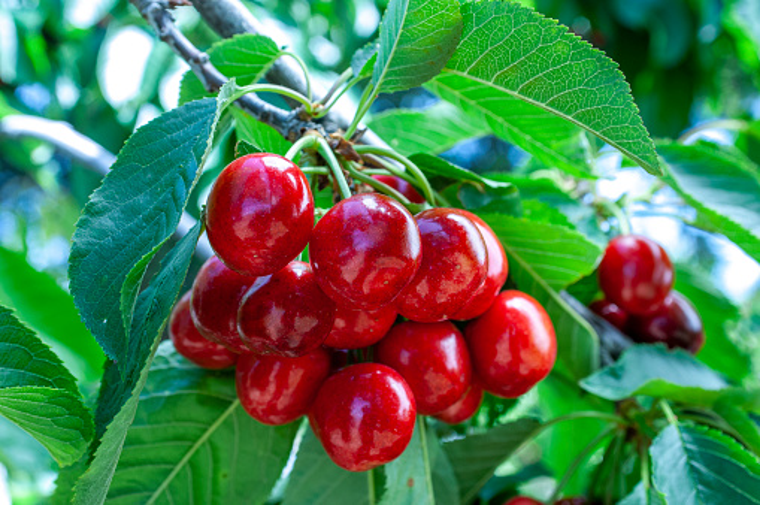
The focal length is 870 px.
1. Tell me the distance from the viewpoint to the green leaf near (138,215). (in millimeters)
173 mm
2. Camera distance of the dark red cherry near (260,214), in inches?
6.7 in
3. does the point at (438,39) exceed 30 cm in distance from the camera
no
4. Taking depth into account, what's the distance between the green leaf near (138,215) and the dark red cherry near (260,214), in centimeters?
2.5 cm
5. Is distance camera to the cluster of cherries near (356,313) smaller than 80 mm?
no
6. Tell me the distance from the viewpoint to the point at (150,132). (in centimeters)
18.4 cm
